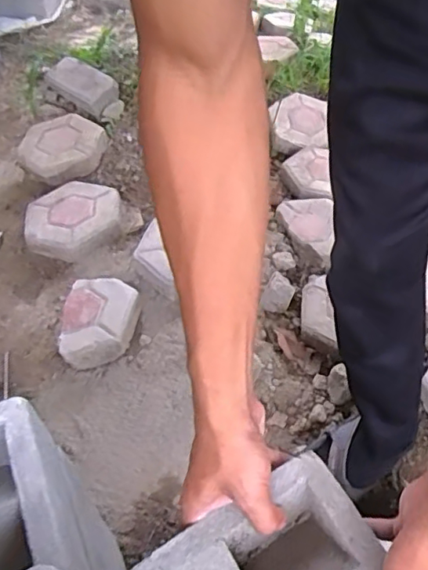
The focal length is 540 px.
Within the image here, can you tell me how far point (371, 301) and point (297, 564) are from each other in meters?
0.257

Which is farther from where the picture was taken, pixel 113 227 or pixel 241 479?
pixel 113 227

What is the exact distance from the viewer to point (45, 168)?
139.7cm

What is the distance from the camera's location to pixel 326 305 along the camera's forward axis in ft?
3.504

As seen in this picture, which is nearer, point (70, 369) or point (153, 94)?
point (153, 94)

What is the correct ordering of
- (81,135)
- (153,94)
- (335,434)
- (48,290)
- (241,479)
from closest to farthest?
(153,94), (241,479), (335,434), (48,290), (81,135)

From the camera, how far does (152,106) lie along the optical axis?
0.339 meters

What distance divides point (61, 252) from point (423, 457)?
0.833 meters

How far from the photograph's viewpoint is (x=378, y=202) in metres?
0.492

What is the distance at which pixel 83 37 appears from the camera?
1.846m

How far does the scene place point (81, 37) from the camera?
6.093 ft

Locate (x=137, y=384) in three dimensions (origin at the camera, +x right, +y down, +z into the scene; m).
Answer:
(-0.124, 0.170, 1.032)

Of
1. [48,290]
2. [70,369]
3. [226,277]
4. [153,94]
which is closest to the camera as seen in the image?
[153,94]

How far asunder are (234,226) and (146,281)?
78.7 centimetres

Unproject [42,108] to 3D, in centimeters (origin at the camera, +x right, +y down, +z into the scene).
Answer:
(-45.3, -49.7, 157.2)

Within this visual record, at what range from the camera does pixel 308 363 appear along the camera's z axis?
3.388 ft

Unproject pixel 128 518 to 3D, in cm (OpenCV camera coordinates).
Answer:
(-11.6, 34.3, 88.5)

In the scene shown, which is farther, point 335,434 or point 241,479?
point 335,434

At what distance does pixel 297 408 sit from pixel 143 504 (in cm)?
28.8

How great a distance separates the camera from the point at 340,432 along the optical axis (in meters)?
0.881

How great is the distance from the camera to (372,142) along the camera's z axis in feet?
1.520

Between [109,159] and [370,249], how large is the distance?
1060 millimetres

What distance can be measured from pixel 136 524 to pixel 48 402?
27.6 cm
